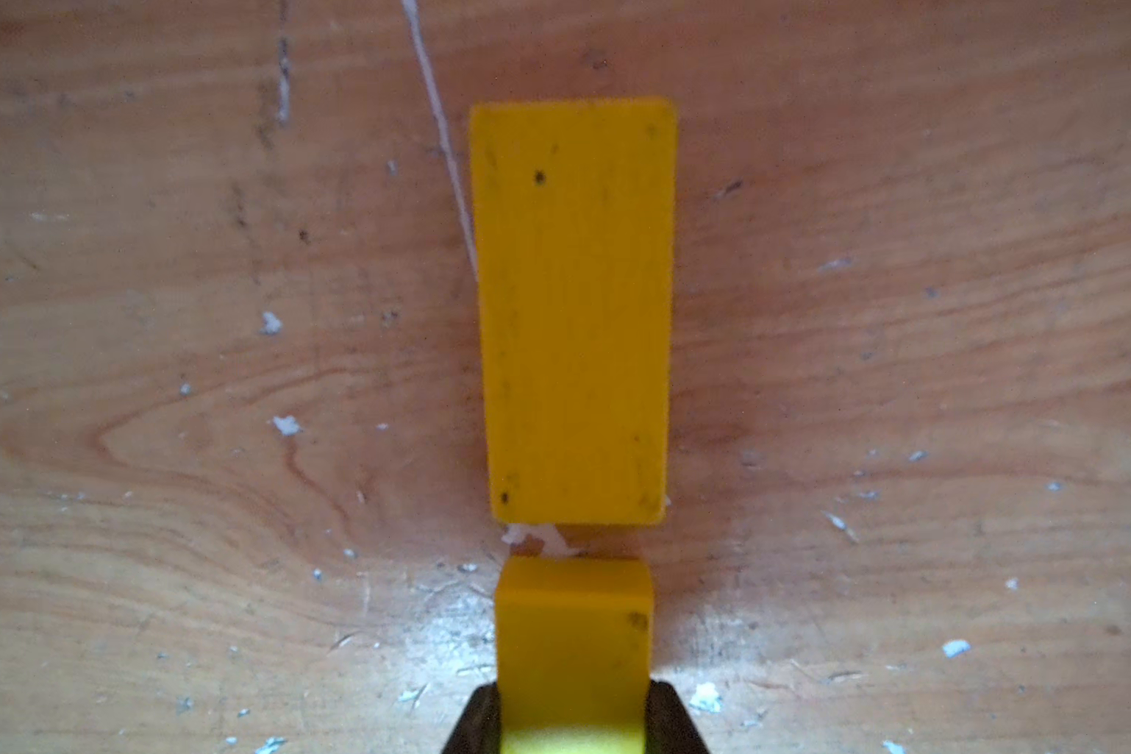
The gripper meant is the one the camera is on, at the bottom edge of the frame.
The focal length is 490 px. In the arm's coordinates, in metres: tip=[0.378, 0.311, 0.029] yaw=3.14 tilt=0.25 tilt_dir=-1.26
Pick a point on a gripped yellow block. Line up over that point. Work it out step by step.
Gripped yellow block: at (573, 619)
Going straight down, the gripper lands at: (580, 712)
Error right in the image: about -0.001 m
Error up in the image: about 0.022 m
Image right, in the arm's axes = (cos(yaw), sin(yaw)) = (cos(3.14), sin(3.14)) = (-1.000, 0.002)
Image up, in the arm's axes = (-sin(yaw), cos(yaw)) = (-0.002, -1.000)
Move = error right * image right + error up * image up = -0.001 * (-1.000, 0.002) + 0.022 * (-0.002, -1.000) = (0.001, -0.022) m
New position = tip + move = (0.378, 0.311) + (0.001, -0.022) = (0.379, 0.289) m
Length of the move = sqrt(0.001^2 + (-0.022)^2) = 0.022 m
Already lined up (within 0.02 m)? 0.022 >= 0.02, so no
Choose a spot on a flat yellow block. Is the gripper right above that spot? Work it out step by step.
Flat yellow block: at (577, 313)
Going straight down, the gripper lands at: (580, 712)
Error right in the image: about -0.001 m
Error up in the image: about 0.070 m
Image right, in the arm's axes = (cos(yaw), sin(yaw)) = (cos(3.14), sin(3.14)) = (-1.000, 0.002)
Image up, in the arm's axes = (-sin(yaw), cos(yaw)) = (-0.002, -1.000)
Move = error right * image right + error up * image up = -0.001 * (-1.000, 0.002) + 0.070 * (-0.002, -1.000) = (0.001, -0.070) m
New position = tip + move = (0.378, 0.311) + (0.001, -0.070) = (0.379, 0.241) m
Length of the move = sqrt(0.001^2 + (-0.070)^2) = 0.070 m
Lined up (within 0.02 m)? 0.070 >= 0.02, so no
